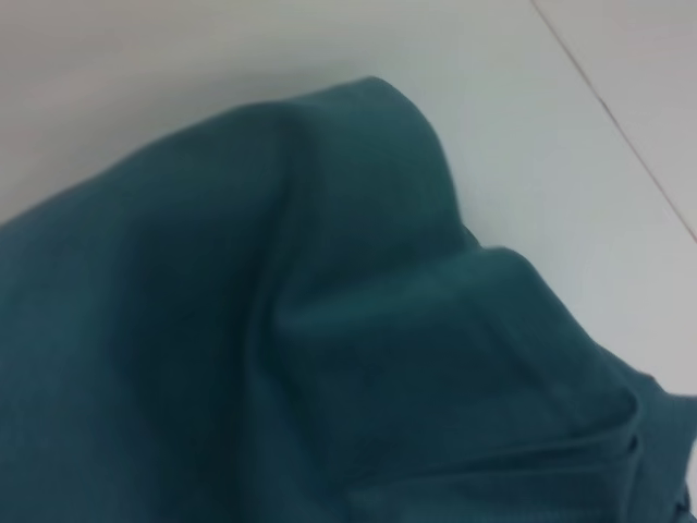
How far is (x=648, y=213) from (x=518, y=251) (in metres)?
0.090

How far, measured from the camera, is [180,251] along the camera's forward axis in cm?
20.1

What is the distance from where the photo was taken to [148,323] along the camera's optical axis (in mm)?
192

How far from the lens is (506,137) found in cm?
31.4

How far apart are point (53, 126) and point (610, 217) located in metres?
0.249

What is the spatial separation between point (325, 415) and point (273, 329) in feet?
0.101

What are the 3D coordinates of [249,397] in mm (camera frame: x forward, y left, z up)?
(200, 32, -40)

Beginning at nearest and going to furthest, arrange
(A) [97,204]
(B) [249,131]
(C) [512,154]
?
1. (A) [97,204]
2. (B) [249,131]
3. (C) [512,154]

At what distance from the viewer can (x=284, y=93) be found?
0.880ft

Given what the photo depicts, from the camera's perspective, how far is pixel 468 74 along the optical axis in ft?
1.037

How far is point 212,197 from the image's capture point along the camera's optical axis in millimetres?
210

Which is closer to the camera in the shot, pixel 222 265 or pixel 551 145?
pixel 222 265

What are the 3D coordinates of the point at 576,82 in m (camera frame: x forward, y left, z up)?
(0.348, -0.116, 0.095)

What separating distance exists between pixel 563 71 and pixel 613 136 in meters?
0.043

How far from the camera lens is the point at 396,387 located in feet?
0.671

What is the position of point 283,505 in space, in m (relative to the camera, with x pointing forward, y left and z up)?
(0.193, 0.021, -0.070)

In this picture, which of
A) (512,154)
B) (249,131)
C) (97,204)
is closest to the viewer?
(97,204)

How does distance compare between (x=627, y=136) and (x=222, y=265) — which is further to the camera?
(x=627, y=136)

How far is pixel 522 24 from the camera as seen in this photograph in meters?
0.344

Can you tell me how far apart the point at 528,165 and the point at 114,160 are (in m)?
0.186

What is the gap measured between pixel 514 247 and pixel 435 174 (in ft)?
0.242

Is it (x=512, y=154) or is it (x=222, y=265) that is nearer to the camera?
(x=222, y=265)

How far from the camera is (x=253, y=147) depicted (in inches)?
8.84
